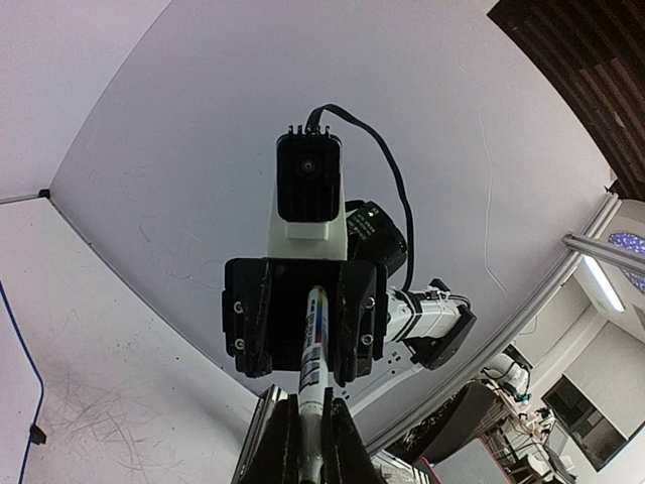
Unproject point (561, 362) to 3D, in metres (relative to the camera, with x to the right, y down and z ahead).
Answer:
(3.339, 1.703, 3.575)

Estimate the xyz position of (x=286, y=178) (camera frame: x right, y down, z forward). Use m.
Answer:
(-0.015, -0.031, 0.184)

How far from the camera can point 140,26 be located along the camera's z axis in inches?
23.66

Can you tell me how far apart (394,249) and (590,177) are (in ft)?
2.20

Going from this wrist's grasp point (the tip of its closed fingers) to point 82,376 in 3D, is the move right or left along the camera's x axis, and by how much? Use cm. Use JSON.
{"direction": "left", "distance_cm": 36.6}

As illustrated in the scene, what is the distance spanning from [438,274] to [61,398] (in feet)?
2.33

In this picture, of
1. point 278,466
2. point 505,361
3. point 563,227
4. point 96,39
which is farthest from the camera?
point 505,361

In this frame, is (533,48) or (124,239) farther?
(533,48)

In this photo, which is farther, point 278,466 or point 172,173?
point 172,173

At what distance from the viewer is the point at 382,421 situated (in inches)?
29.08

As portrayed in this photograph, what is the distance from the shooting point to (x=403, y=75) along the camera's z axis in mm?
611

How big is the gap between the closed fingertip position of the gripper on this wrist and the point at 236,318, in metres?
0.10

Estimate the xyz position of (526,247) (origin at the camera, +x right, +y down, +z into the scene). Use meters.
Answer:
(0.462, 0.025, 0.649)

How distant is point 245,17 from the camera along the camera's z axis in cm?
61.5

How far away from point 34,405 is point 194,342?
0.42m

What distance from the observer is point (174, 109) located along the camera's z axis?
2.165 feet

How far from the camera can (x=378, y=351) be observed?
20.1cm

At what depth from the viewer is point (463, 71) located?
0.60 m

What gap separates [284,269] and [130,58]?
0.74 metres

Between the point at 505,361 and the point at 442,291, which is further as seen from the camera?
the point at 505,361

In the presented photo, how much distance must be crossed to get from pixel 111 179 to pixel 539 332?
451.5 cm

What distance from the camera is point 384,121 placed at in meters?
0.63

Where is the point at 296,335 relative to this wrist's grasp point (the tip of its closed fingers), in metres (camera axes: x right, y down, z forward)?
(-0.010, 0.008, 0.106)

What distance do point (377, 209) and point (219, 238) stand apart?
0.48 m

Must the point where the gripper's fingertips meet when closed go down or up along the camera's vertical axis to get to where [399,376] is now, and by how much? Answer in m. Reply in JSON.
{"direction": "down", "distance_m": 0.172}

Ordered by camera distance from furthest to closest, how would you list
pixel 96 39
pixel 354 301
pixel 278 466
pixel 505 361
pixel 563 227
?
pixel 505 361
pixel 563 227
pixel 96 39
pixel 354 301
pixel 278 466

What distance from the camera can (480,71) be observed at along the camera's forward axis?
0.59m
